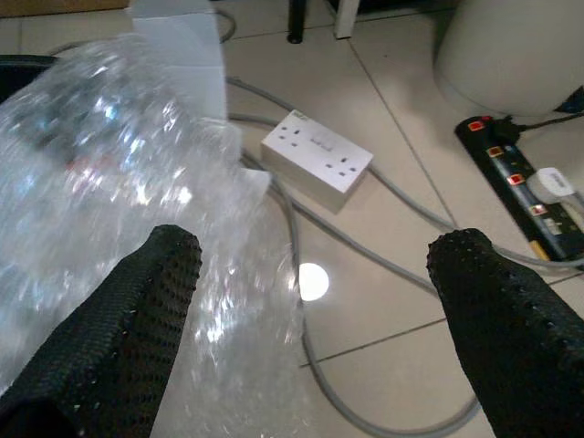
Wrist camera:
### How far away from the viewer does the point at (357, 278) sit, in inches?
18.3

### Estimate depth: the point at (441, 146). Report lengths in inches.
22.8

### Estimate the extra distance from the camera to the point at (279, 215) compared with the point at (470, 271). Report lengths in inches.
16.6

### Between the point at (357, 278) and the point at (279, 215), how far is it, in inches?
5.2

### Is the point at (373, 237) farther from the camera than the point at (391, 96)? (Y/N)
N

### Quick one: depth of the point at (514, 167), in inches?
21.1

